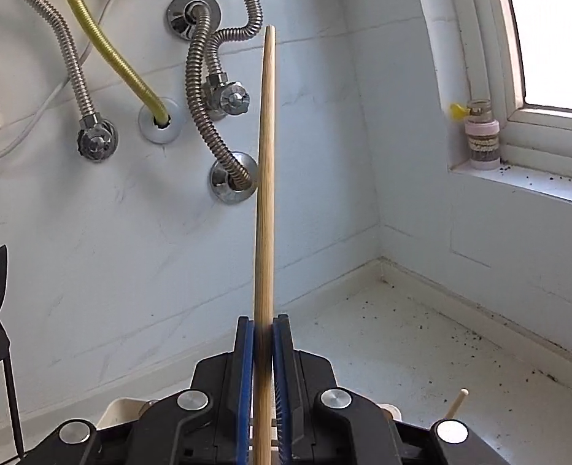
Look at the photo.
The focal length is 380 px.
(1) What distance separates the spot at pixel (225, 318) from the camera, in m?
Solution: about 0.519 m
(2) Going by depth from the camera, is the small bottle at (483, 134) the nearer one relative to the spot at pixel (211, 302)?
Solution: yep
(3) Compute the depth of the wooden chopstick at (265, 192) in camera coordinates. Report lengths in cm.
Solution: about 13.2 cm
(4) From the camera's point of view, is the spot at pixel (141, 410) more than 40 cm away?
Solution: nope
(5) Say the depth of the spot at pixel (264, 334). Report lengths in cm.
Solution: about 12.0 cm
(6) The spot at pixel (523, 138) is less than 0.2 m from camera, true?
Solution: nope
